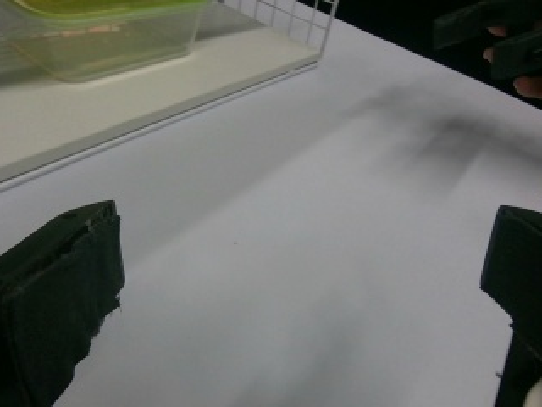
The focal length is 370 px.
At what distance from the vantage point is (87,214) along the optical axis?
7.7cm

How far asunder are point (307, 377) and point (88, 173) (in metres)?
0.17

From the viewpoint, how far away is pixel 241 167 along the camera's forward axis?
25.4cm

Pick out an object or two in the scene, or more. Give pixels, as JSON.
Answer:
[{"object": "wire rack", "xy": [290, 19]}]

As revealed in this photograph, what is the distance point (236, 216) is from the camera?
0.719 feet

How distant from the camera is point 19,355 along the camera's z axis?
0.181ft

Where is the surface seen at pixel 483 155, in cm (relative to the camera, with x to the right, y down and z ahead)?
(19.6, -4.5, 33.9)

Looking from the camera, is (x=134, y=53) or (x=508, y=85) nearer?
(x=134, y=53)

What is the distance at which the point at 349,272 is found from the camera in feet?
0.68

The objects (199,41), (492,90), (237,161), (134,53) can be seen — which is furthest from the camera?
(492,90)

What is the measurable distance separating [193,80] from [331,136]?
0.12 m

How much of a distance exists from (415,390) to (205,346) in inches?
3.75

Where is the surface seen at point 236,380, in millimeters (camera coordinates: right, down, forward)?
(-14, 73, 151)

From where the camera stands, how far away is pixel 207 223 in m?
0.21

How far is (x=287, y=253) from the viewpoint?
0.21m

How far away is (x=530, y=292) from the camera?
2.99 inches

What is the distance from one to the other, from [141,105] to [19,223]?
4.50 inches

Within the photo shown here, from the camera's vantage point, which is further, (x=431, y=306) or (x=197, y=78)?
(x=197, y=78)
